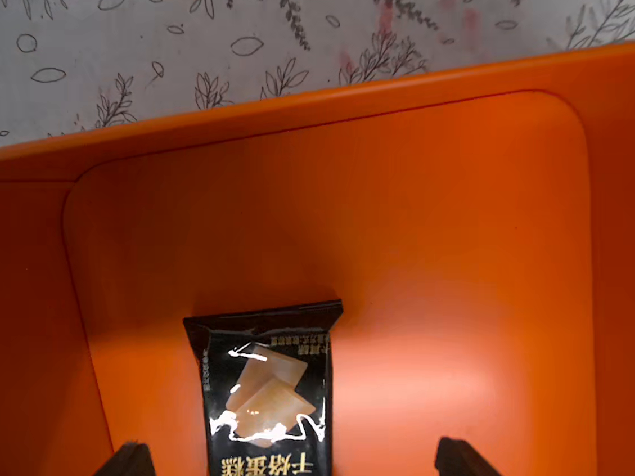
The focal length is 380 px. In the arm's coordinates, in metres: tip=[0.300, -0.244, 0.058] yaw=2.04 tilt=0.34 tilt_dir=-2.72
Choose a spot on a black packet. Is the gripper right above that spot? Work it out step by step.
Black packet: at (260, 351)
Going straight down, the gripper lands at: (284, 390)
Offset right in the picture ≈ -0.008 m
Offset up in the picture ≈ 0.013 m
Picture right, in the arm's axes = (cos(yaw), sin(yaw)) = (cos(2.04), sin(2.04)) = (-0.452, 0.892)
Picture up, in the arm's axes = (-sin(yaw), cos(yaw)) = (-0.892, -0.452)
Move = offset right × picture right + offset up × picture up = -0.008 × (-0.452, 0.892) + 0.013 × (-0.892, -0.452) = (-0.008, -0.013) m
New position = tip + move = (0.300, -0.244) + (-0.008, -0.013) = (0.292, -0.257) m
Length of the move = √((-0.008)² + (-0.013)²) = 0.015 m
Lined up (within 0.02 m)? 0.015 < 0.02, so yes
